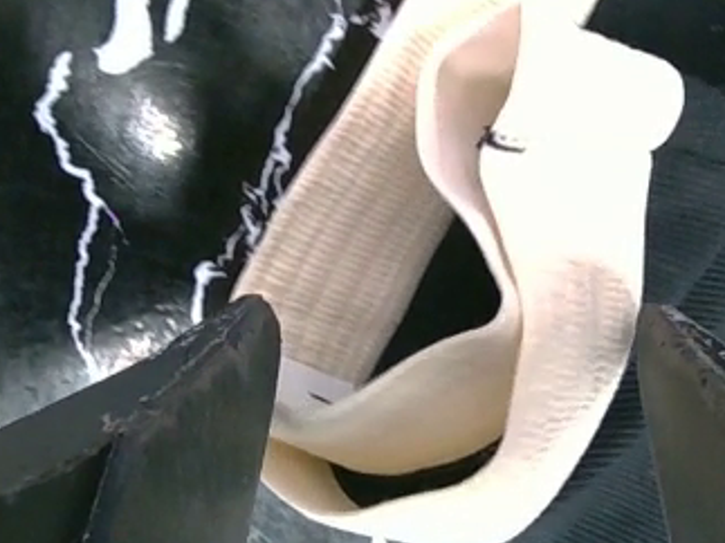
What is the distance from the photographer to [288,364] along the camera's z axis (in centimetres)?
16.9

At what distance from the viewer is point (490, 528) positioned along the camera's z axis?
151 mm

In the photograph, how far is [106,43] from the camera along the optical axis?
0.14 metres

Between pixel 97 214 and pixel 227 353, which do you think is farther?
pixel 97 214

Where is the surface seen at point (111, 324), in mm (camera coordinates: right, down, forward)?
(-44, 9, 162)

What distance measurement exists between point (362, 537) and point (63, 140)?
0.353ft

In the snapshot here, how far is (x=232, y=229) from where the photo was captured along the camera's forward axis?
0.539ft

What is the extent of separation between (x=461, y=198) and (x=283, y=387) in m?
0.05

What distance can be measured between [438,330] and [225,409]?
6.8cm

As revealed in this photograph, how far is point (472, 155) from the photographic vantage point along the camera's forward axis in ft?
0.48

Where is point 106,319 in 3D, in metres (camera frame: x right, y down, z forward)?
(-0.044, 0.008, 0.161)

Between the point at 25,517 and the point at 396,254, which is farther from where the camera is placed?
the point at 396,254

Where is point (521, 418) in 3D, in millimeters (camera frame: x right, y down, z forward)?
(26, 24, 143)

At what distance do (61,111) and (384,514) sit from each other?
0.286 feet

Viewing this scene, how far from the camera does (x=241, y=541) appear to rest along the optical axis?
131 mm

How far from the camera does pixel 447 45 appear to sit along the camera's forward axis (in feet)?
0.47

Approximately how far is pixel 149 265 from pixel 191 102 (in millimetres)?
30

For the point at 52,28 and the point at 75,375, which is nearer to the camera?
the point at 52,28

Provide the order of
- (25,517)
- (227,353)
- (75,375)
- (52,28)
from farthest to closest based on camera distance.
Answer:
(75,375) → (52,28) → (227,353) → (25,517)

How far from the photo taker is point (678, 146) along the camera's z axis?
6.35 inches

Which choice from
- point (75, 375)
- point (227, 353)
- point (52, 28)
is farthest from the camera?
point (75, 375)

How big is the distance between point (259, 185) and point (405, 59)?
0.04 m

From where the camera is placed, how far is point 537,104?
13.7 cm
